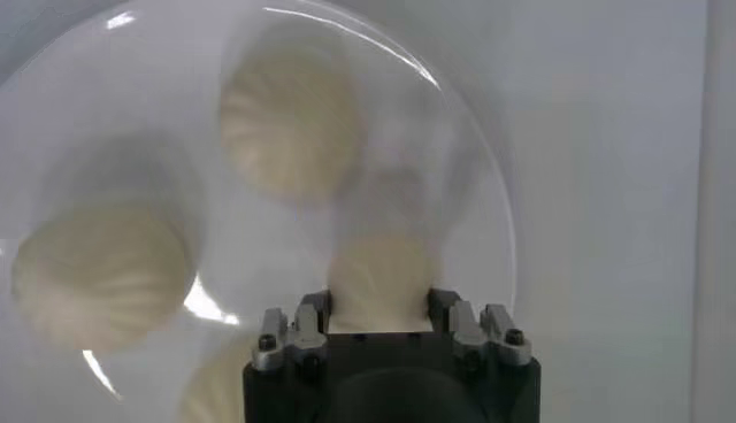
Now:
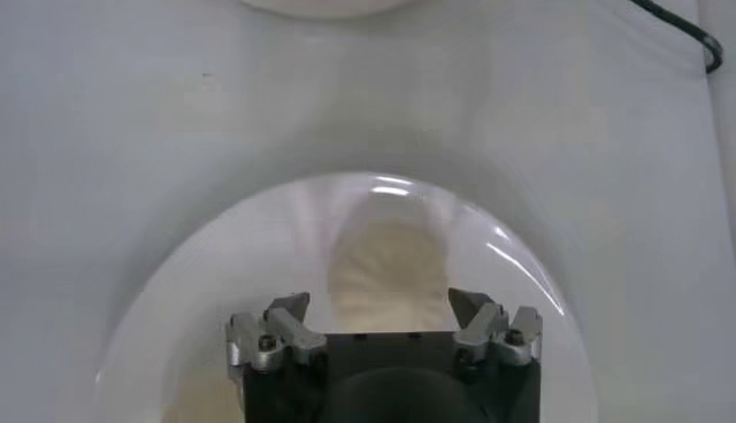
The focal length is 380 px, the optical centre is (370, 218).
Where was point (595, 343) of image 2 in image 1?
[536, 207]
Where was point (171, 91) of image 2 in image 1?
out of view
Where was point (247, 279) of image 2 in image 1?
[130, 107]
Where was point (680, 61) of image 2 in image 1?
out of view
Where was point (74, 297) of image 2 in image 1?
out of view
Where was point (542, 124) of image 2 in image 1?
out of view
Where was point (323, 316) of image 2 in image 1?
[223, 156]
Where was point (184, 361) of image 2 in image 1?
[60, 195]
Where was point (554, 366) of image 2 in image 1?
[483, 222]
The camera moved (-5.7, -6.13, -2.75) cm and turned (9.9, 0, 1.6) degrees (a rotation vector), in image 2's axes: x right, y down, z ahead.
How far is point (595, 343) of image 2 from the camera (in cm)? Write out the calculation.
Same point in image 1: (536, 207)
Lens distortion: small
Without the rotation = (536, 207) rotated by (-9.9, 0, -1.6) degrees = (538, 268)
Disparity in y = 268 - 343 = -75 px
Pixels from centre = 268 - 218 = 50 px
Depth = (focal length * move down - pixels from centre * move ahead) / disparity = (380 * (-6.13) - 50 * (-2.75)) / (-75) = (-2329.4 - (-137.5)) / (-75) = -2191.9 / (-75) = 29.2 cm
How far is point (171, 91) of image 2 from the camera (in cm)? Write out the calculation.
Same point in image 1: out of view, so can't triangulate
Depth by eye: about 27.0 cm
